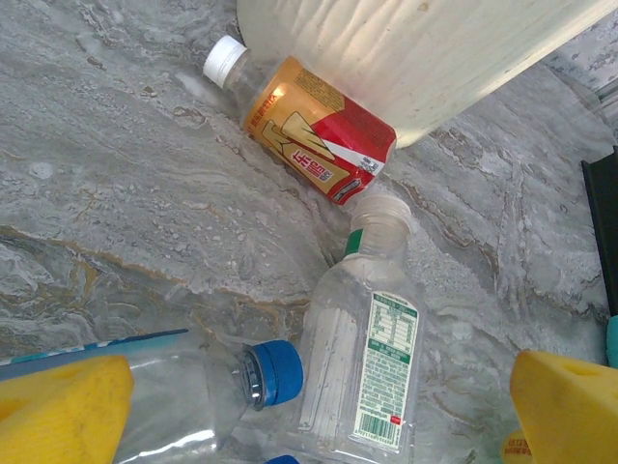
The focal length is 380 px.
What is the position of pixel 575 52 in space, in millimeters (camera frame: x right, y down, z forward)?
(435, -298, 622)

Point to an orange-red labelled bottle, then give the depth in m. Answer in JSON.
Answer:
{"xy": [319, 135], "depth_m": 0.238}

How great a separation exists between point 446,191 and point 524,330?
0.474 feet

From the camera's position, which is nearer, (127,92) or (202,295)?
(202,295)

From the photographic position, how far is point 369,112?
25.5cm

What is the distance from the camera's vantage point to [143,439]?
14.0 cm

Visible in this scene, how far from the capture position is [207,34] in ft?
0.95

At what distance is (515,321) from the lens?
1.115ft

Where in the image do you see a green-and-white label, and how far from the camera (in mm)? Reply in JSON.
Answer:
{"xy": [367, 367], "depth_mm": 183}

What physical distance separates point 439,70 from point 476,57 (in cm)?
2.2

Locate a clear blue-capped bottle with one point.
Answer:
(270,372)

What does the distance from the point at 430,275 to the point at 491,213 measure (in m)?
0.12

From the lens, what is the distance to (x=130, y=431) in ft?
0.46

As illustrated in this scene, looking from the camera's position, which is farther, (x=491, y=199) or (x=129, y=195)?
(x=491, y=199)

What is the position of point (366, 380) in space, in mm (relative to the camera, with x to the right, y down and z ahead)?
(25, 70, 180)

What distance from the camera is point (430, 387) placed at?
10.64 inches

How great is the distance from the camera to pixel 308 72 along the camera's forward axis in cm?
24.1

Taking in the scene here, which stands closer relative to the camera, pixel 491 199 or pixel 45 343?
pixel 45 343

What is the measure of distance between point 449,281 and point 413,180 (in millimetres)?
95

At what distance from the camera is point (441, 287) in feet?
1.02
